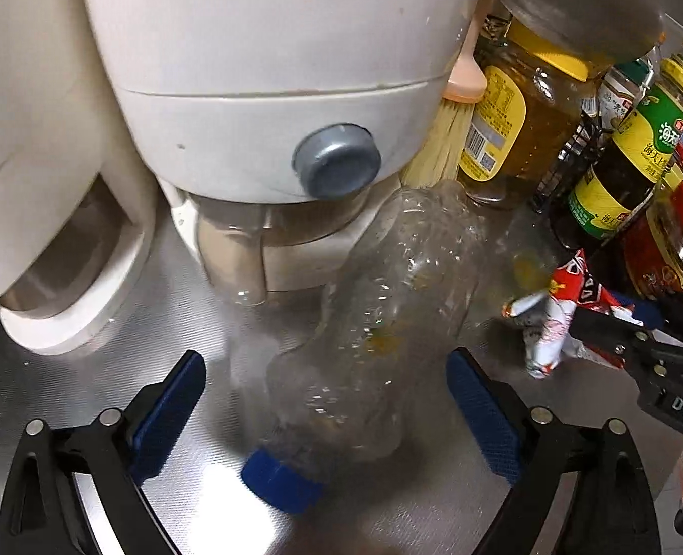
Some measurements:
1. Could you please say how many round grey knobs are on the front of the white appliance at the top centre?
One knob
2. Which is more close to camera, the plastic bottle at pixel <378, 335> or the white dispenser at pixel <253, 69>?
white dispenser
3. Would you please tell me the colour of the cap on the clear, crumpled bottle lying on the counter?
The cap is blue.
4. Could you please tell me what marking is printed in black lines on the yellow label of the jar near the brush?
A barcode
